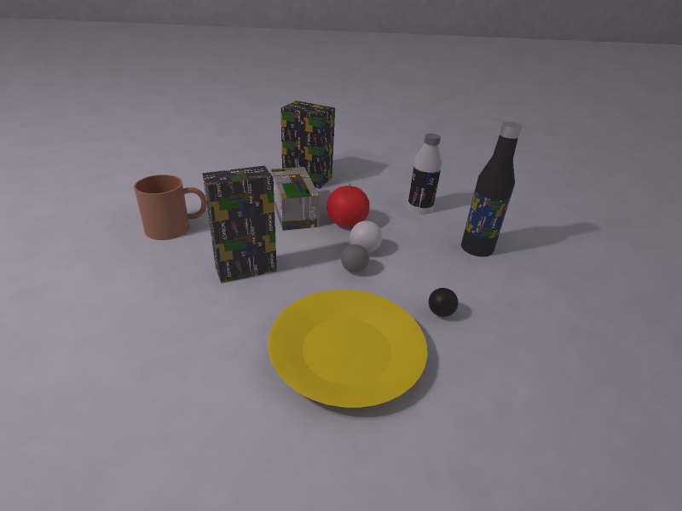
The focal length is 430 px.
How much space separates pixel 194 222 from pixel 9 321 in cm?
32.9

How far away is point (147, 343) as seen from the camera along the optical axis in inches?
22.24

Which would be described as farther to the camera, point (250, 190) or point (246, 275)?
point (246, 275)

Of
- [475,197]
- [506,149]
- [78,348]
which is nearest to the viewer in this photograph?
[78,348]

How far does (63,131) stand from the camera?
1.171 m

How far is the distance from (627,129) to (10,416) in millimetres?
1790

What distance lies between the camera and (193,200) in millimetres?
891

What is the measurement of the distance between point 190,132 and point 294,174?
52.3cm

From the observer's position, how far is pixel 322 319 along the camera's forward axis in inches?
24.10

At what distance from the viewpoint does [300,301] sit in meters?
0.619

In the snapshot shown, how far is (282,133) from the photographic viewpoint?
3.062 ft

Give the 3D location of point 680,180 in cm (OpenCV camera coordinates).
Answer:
(88.6, -19.5, 112.2)

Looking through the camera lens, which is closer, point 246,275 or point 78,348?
point 78,348

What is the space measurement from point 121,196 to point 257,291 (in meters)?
0.434

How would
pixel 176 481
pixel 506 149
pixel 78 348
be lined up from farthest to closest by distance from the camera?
pixel 506 149
pixel 78 348
pixel 176 481

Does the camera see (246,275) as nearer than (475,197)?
Yes

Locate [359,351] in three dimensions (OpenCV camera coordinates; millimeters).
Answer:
(24, 127, 569)

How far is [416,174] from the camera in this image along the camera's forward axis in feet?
2.814

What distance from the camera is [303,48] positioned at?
2.401 metres

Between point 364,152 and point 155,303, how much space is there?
720mm

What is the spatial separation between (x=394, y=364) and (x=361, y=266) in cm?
19.0

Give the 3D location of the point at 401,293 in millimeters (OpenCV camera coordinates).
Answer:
(95, 60, 679)

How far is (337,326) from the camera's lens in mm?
604
